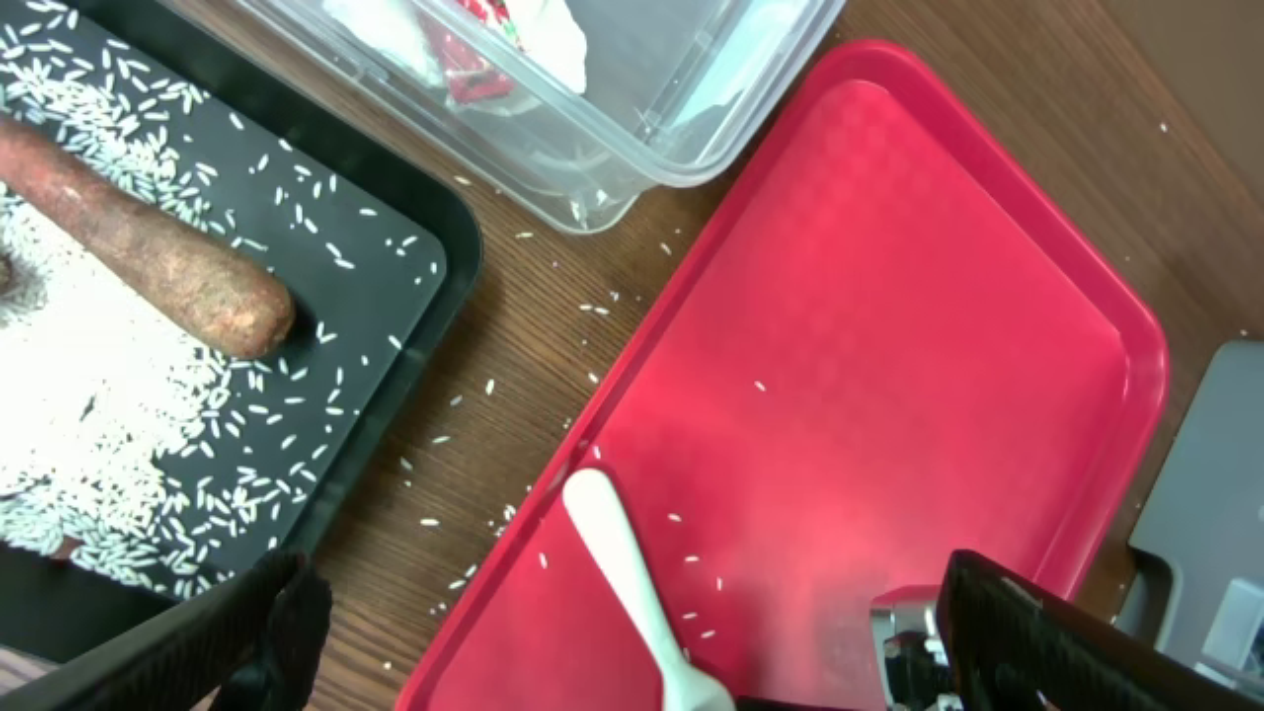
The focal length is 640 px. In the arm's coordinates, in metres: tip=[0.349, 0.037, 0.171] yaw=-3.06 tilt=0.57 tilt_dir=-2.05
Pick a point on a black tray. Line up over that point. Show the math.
Black tray: at (50, 591)
Where the gripper would land: (486, 445)
Error right in the picture ≈ -0.147 m
Error up in the picture ≈ -0.048 m
Picture right, in the arm's axes = (cos(yaw), sin(yaw)) = (cos(-3.06), sin(-3.06)) = (-0.997, -0.082)
Picture up, in the arm's axes = (-sin(yaw), cos(yaw)) = (0.082, -0.997)
Move = error right · picture right + error up · picture up = -0.147 · (-0.997, -0.082) + (-0.048) · (0.082, -0.997) = (0.143, 0.060) m
Goal = tip + move = (0.349, 0.037) + (0.143, 0.060) = (0.492, 0.097) m
Length of the move = √(0.143² + 0.060²) = 0.155 m
Lined up before the move (within 0.02 m)? 0.155 ≥ 0.02, so no
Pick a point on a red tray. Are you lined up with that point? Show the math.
Red tray: at (875, 403)
Where the gripper would land: (486, 445)
Error right in the picture ≈ 0.197 m
Error up in the picture ≈ 0.016 m
Picture right, in the arm's axes = (cos(yaw), sin(yaw)) = (cos(-3.06), sin(-3.06)) = (-0.997, -0.082)
Picture up, in the arm's axes = (-sin(yaw), cos(yaw)) = (0.082, -0.997)
Move = error right · picture right + error up · picture up = 0.197 · (-0.997, -0.082) + 0.016 · (0.082, -0.997) = (-0.195, -0.032) m
Goal = tip + move = (0.349, 0.037) + (-0.195, -0.032) = (0.154, 0.005) m
Length of the move = √((-0.195)² + (-0.032)²) = 0.198 m
Lined up (within 0.02 m)? 0.198 ≥ 0.02, so no
